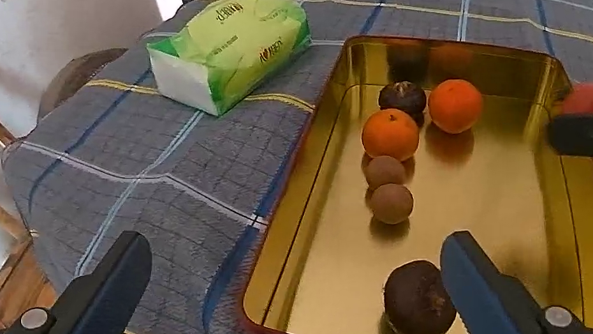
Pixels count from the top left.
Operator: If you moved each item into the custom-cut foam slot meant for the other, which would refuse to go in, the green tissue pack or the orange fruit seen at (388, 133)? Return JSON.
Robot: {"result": "the green tissue pack"}
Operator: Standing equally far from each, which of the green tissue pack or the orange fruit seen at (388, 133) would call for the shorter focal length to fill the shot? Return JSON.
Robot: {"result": "the green tissue pack"}
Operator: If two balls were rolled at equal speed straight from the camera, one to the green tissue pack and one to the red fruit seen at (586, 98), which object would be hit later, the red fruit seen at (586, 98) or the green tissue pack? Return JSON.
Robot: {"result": "the green tissue pack"}
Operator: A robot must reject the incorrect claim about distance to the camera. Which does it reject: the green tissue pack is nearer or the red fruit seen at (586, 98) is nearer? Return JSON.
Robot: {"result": "the green tissue pack is nearer"}
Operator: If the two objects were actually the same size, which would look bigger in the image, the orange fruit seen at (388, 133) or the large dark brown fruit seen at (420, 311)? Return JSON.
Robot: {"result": "the large dark brown fruit"}
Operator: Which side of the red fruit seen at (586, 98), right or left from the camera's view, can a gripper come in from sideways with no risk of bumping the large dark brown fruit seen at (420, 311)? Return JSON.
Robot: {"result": "right"}
